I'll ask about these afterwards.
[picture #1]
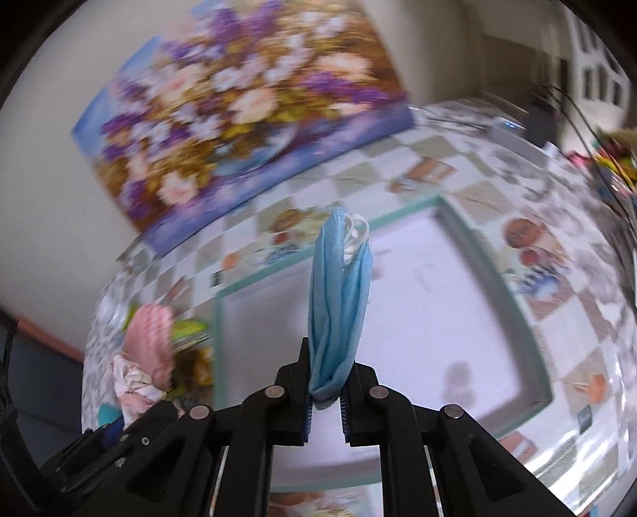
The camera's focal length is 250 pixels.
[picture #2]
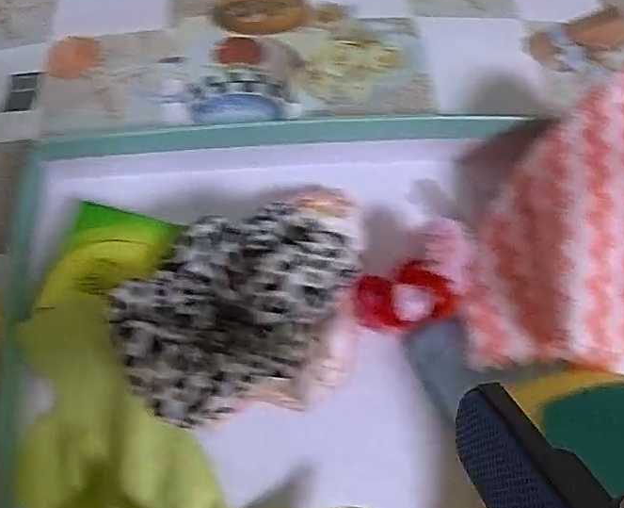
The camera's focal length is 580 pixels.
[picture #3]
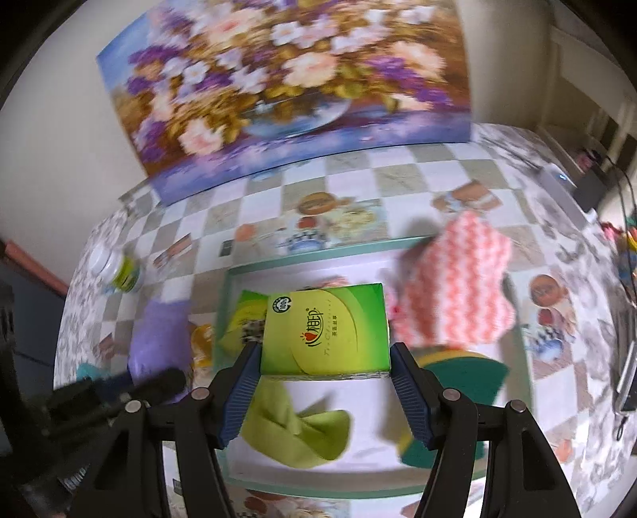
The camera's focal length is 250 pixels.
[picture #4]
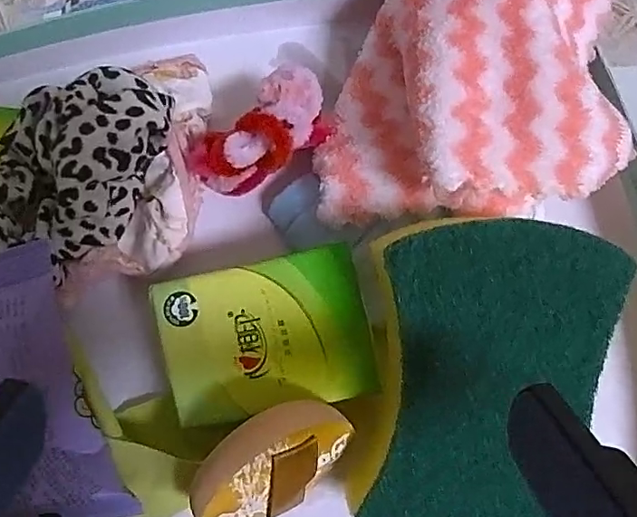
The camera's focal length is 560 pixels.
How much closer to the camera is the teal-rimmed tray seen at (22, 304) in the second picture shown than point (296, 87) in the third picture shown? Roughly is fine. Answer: 6 centimetres
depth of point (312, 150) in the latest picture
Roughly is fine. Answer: 20 centimetres
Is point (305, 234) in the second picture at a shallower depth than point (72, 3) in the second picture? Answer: Yes
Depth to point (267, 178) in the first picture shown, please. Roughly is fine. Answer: 39 centimetres
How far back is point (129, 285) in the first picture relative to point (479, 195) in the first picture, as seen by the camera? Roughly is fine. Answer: 25 centimetres
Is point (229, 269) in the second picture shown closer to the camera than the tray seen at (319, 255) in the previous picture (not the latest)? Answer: Yes
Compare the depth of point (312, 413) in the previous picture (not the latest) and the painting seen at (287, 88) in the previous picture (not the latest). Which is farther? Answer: The painting seen at (287, 88) in the previous picture (not the latest)
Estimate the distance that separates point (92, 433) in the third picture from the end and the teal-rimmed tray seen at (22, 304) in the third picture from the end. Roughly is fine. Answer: 6 centimetres
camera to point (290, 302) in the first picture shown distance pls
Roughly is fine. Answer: 27 centimetres
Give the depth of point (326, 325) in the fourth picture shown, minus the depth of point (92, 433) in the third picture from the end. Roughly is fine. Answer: -4 centimetres
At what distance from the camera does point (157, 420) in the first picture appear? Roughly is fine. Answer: 11 centimetres
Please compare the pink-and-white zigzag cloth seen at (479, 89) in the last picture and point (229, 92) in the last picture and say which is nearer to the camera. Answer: The pink-and-white zigzag cloth seen at (479, 89) in the last picture
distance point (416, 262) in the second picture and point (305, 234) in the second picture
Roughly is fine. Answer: 5 centimetres
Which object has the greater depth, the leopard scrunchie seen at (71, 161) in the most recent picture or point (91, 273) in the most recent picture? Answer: Point (91, 273) in the most recent picture
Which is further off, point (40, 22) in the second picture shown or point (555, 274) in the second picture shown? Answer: Point (40, 22) in the second picture shown
